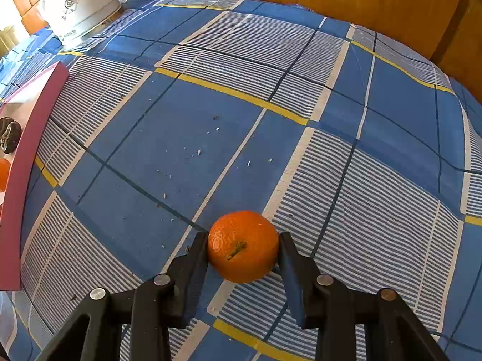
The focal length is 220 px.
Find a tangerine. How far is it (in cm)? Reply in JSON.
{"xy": [242, 240], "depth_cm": 10.2}
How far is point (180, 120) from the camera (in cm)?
17.2
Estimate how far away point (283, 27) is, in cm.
22.1
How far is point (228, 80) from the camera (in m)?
0.187
